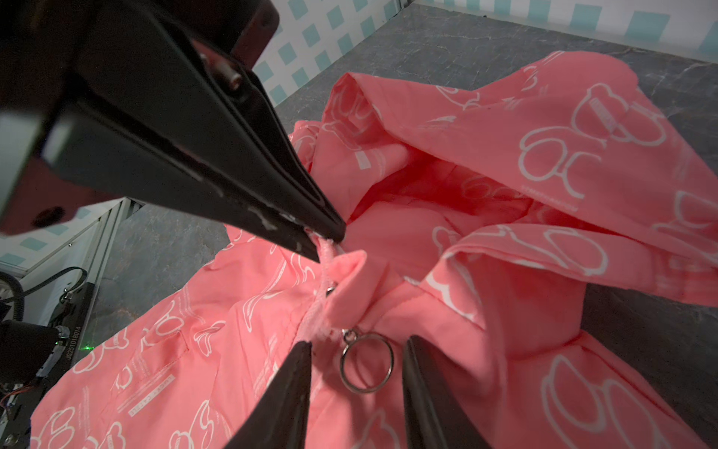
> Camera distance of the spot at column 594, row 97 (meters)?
0.165 meters
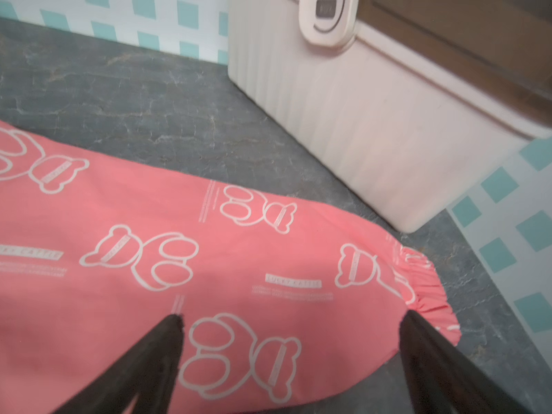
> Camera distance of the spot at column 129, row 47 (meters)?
0.342 meters
